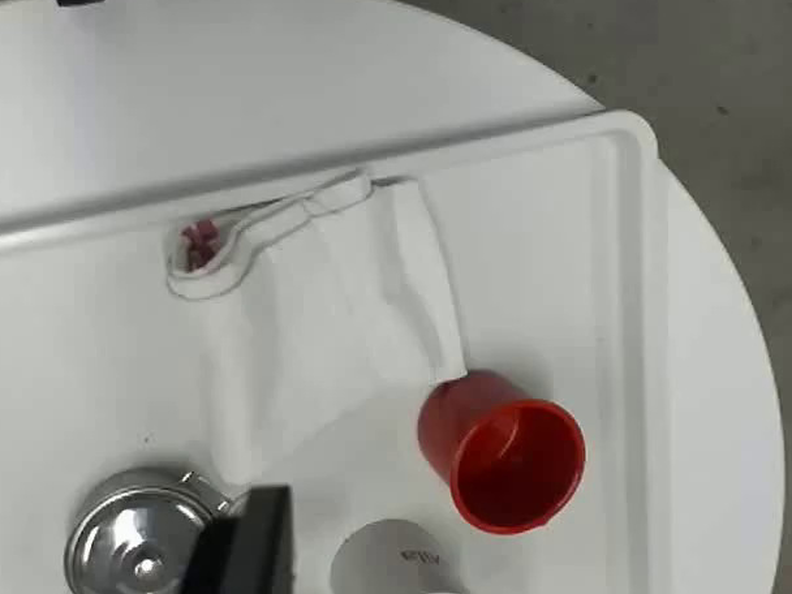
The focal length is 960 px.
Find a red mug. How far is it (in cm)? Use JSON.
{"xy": [513, 450], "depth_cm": 66.3}
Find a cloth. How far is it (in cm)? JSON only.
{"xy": [317, 296], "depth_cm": 56.7}
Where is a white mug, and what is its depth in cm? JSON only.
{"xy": [392, 573], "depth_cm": 62.4}
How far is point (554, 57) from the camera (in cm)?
143.7
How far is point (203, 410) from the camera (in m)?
0.608
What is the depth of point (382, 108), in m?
0.574
